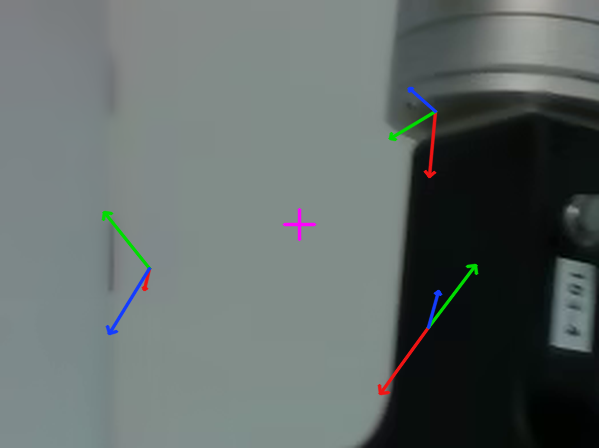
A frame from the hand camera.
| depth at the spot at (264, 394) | 85.8 cm |
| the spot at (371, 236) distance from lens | 84.1 cm |
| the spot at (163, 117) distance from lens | 86.1 cm |
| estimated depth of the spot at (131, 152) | 86.5 cm |
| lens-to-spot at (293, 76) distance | 84.6 cm |
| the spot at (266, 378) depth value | 85.7 cm |
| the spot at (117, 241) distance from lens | 86.8 cm |
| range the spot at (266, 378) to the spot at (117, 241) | 12.7 cm |
